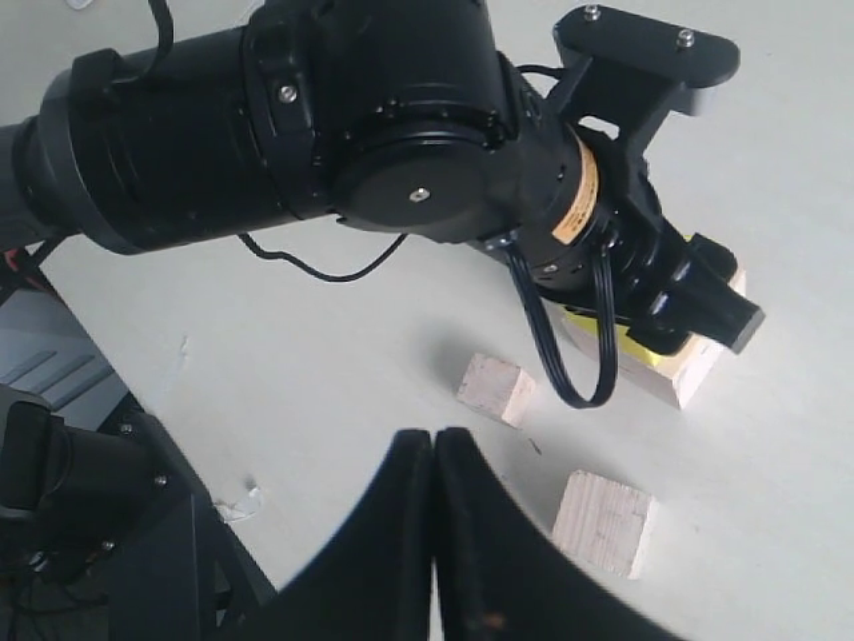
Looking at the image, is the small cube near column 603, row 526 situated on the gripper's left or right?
right

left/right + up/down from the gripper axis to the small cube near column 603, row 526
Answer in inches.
right: 4.3, down: 7.8

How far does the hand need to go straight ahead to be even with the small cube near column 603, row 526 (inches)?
8.8

